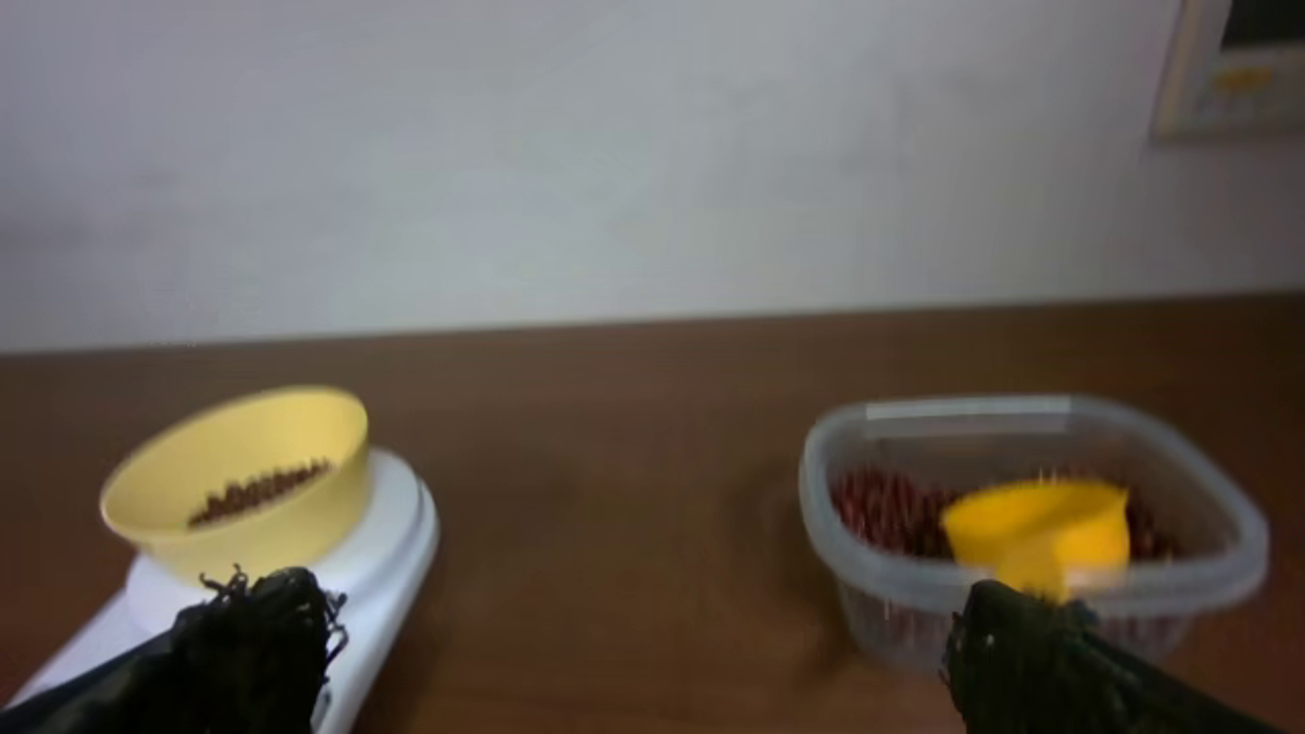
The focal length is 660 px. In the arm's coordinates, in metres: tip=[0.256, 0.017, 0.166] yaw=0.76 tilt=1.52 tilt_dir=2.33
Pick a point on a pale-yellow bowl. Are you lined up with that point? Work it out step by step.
Pale-yellow bowl: at (288, 427)
Spot straight below the gripper: below the picture
Offset right in the picture ≈ -0.221 m
Offset up in the picture ≈ 0.255 m
Picture right, in the arm's axes = (cos(yaw), sin(yaw)) = (cos(0.76), sin(0.76)) = (0.725, 0.689)
Picture up, in the arm's axes = (-sin(yaw), cos(yaw)) = (-0.689, 0.725)
Move = offset right · picture right + offset up · picture up = -0.221 · (0.725, 0.689) + 0.255 · (-0.689, 0.725) = (-0.336, 0.033) m
Goal = tip + move = (0.256, 0.017) + (-0.336, 0.033) = (-0.080, 0.050) m
Distance to move = √((-0.336)² + 0.033²) = 0.338 m
Lined up (within 0.02 m)? 0.338 ≥ 0.02, so no
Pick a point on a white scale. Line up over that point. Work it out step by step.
White scale: at (374, 567)
Spot straight below the gripper: below the picture
Offset right in the picture ≈ -0.149 m
Offset up in the picture ≈ 0.171 m
Picture right, in the arm's axes = (cos(yaw), sin(yaw)) = (cos(0.76), sin(0.76)) = (0.725, 0.689)
Picture up, in the arm's axes = (-sin(yaw), cos(yaw)) = (-0.689, 0.725)
Move = offset right · picture right + offset up · picture up = -0.149 · (0.725, 0.689) + 0.171 · (-0.689, 0.725) = (-0.226, 0.021) m
Goal = tip + move = (0.256, 0.017) + (-0.226, 0.021) = (0.030, 0.038) m
Distance to move = √((-0.226)² + 0.021²) = 0.227 m
Already lined up (within 0.02 m)? 0.227 ≥ 0.02, so no
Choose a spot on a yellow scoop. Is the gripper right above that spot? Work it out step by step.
Yellow scoop: at (1040, 543)
Spot straight below the gripper: below the picture
Offset right in the picture ≈ 0.129 m
Offset up in the picture ≈ 0.109 m
Picture right, in the arm's axes = (cos(yaw), sin(yaw)) = (cos(0.76), sin(0.76)) = (0.725, 0.689)
Picture up, in the arm's axes = (-sin(yaw), cos(yaw)) = (-0.689, 0.725)
Move = offset right · picture right + offset up · picture up = 0.129 · (0.725, 0.689) + 0.109 · (-0.689, 0.725) = (0.018, 0.168) m
Goal = tip + move = (0.256, 0.017) + (0.018, 0.168) = (0.274, 0.185) m
Distance to move = √(0.018² + 0.168²) = 0.169 m
Lined up (within 0.02 m)? 0.169 ≥ 0.02, so no
